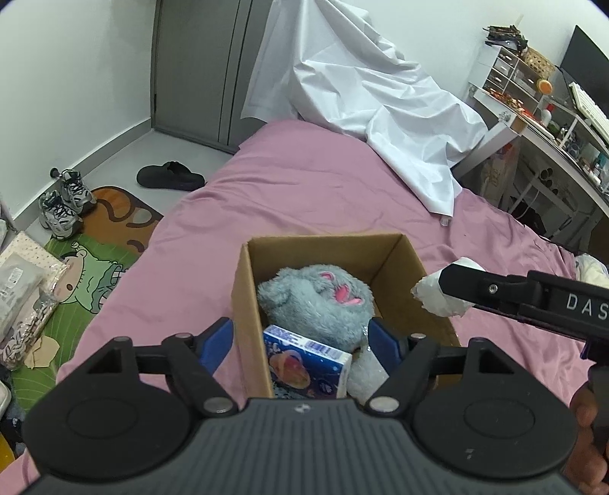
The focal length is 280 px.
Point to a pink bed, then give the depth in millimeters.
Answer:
(305, 190), 428 millimeters

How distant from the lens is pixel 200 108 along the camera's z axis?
3.828 ft

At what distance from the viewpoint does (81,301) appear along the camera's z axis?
647mm

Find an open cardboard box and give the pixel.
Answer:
(244, 305)

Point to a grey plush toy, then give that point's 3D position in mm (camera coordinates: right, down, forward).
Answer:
(316, 301), at (12, 38, 226)

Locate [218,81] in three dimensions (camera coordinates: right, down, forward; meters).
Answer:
(-0.368, -0.766, 1.054)

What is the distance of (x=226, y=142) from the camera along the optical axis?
1260 mm

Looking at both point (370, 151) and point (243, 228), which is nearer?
point (243, 228)

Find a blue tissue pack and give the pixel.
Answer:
(308,362)

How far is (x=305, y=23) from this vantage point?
48.8 centimetres

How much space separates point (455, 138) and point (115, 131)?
4.626 ft

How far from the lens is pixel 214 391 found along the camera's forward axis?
64mm

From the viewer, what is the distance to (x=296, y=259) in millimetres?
252

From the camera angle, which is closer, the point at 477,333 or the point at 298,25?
the point at 477,333

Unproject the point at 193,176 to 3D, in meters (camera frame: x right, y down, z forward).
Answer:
(-0.432, -0.314, 1.053)

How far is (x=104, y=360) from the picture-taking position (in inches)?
2.85

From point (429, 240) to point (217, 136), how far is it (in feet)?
3.832

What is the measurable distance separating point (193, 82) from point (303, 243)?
126.1cm

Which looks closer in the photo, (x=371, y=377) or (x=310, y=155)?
(x=371, y=377)

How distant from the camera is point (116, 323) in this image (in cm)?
23.1

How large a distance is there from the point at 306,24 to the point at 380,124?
0.989 ft
